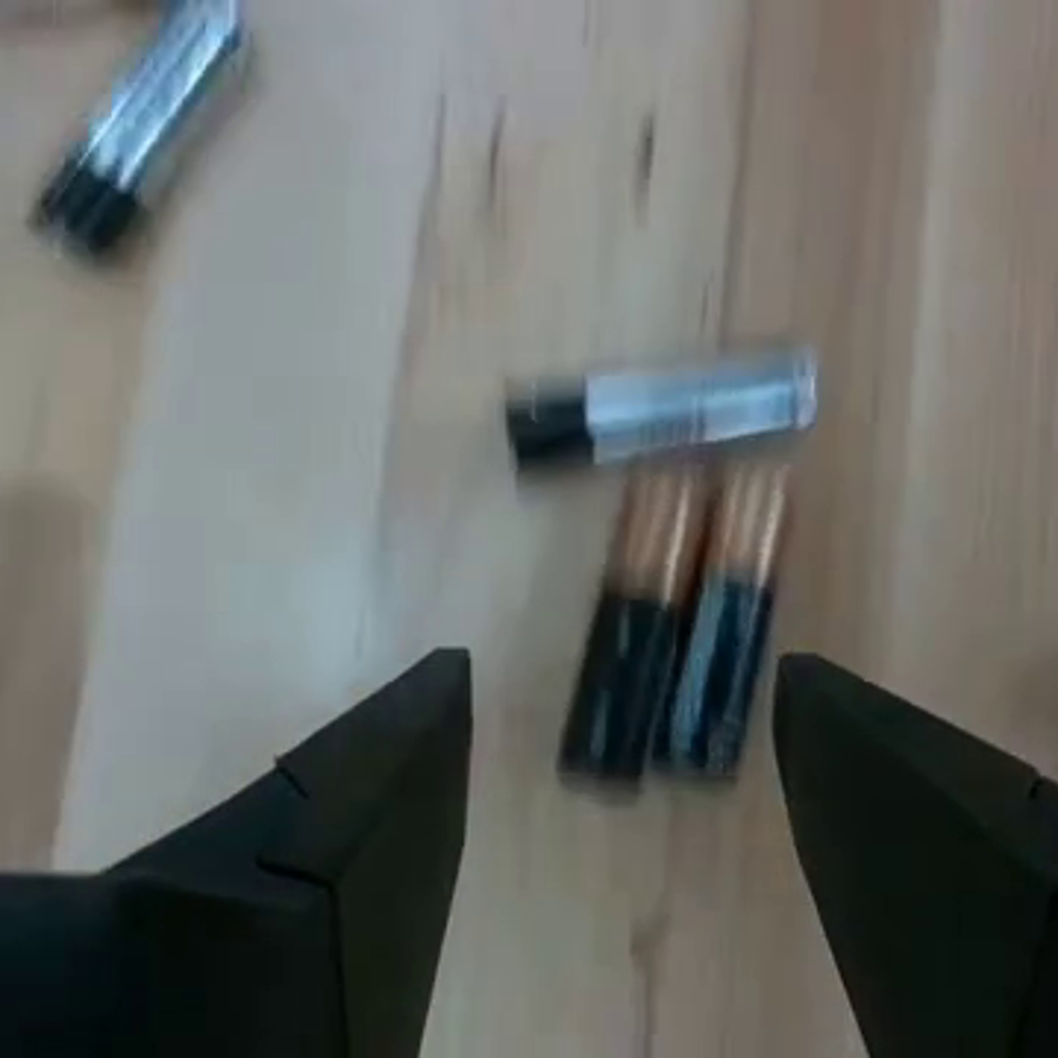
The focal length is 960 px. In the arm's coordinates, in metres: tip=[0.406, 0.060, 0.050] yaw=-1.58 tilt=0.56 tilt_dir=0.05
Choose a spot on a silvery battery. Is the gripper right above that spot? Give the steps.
Silvery battery: pixel (659, 412)
Going straight down, the gripper lands at: (620, 715)
Offset right in the picture ≈ 0.008 m
Offset up in the picture ≈ 0.048 m
Picture right, in the arm's axes = (cos(yaw), sin(yaw)) = (cos(-1.58), sin(-1.58)) = (-0.009, -1.000)
Picture up, in the arm's axes = (-sin(yaw), cos(yaw)) = (1.000, -0.009)
Move = offset right × picture right + offset up × picture up = 0.008 × (-0.009, -1.000) + 0.048 × (1.000, -0.009) = (0.048, -0.008) m
Target = tip + move = (0.406, 0.060) + (0.048, -0.008) = (0.454, 0.052) m
Length of the move = √(0.048² + (-0.008)²) = 0.049 m
Lined up (within 0.02 m)? 0.049 ≥ 0.02, so no
